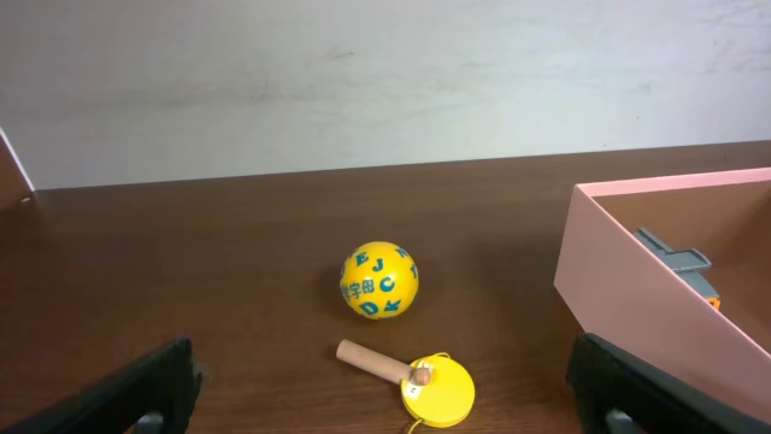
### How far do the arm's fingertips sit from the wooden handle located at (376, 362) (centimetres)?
19.9

